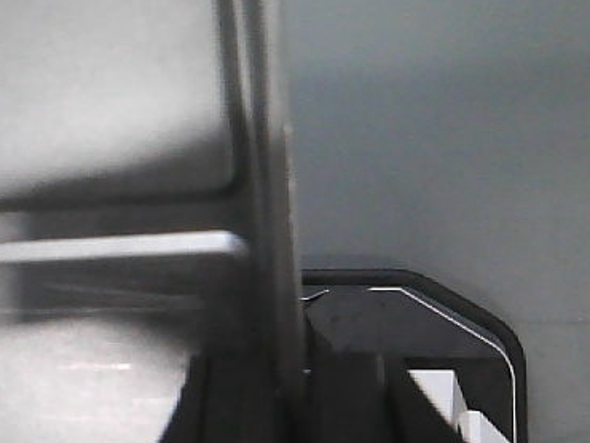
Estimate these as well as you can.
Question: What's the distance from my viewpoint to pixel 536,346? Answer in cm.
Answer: Pixel 536,346 sits about 102.0 cm away.

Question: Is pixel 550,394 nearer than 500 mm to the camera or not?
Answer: No.

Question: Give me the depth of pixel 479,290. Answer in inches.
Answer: That's 40.0 in.

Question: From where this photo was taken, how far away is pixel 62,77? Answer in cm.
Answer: About 13.4 cm.

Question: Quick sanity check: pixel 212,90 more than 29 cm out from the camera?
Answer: No.

